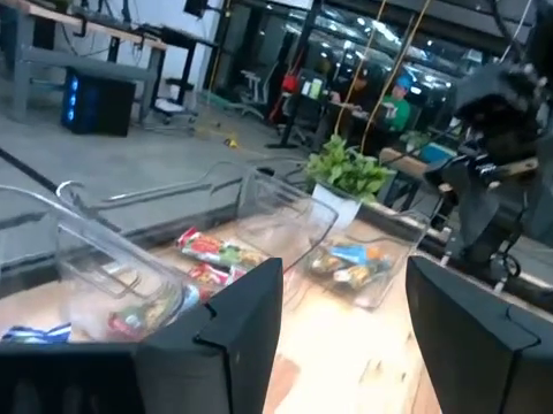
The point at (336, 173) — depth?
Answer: 636 millimeters
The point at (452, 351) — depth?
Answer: 75 millimeters
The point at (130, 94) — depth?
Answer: 3701 millimeters
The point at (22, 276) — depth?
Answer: 341 millimeters
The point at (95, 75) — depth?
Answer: 3456 millimeters
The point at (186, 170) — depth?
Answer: 3533 millimeters
